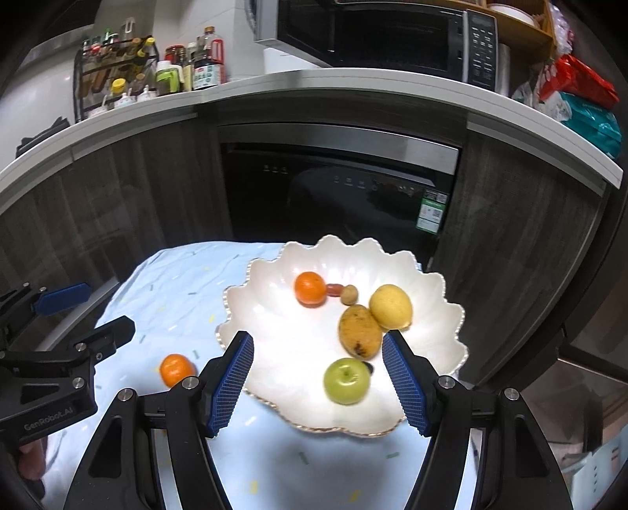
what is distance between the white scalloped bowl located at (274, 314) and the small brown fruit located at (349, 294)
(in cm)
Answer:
10.5
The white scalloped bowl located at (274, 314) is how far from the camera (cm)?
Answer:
31.9
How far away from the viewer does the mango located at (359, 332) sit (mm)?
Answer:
264
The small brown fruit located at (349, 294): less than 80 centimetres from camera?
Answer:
yes
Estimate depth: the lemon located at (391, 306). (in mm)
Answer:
278
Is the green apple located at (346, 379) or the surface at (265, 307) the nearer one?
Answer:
green apple located at (346, 379)
